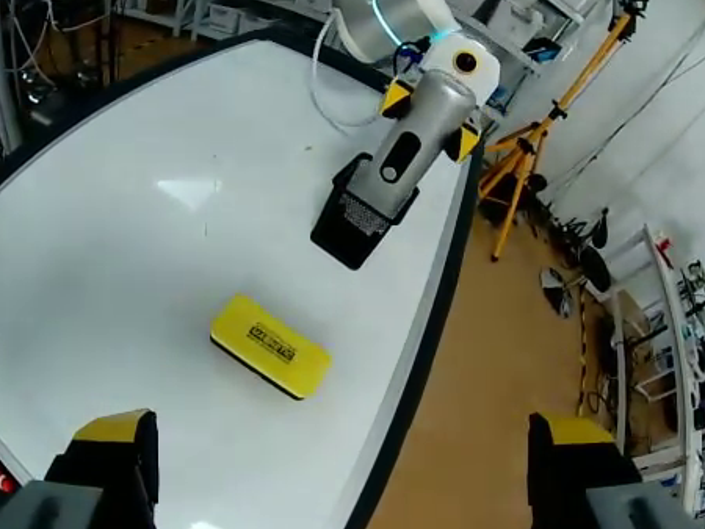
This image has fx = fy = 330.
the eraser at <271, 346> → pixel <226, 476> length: 5.0 inches
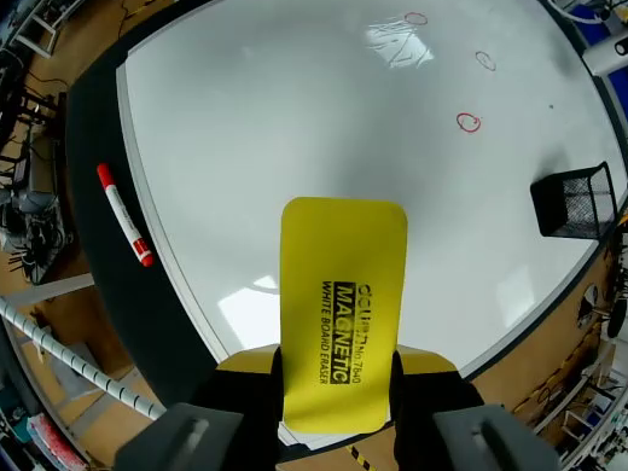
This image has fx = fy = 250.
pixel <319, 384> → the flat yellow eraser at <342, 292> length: 1.6 inches
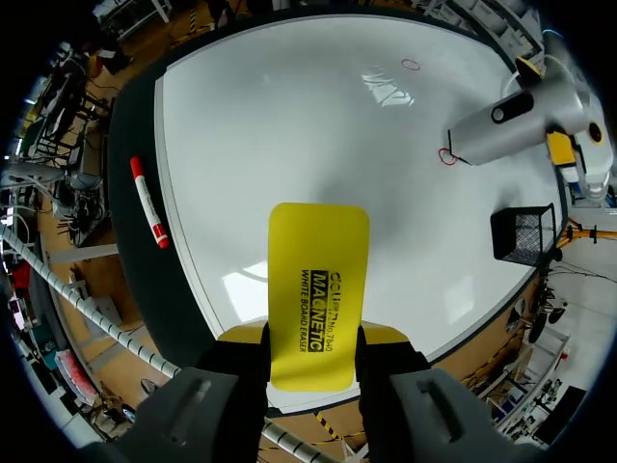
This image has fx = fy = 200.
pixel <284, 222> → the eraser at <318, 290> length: 1.5 inches
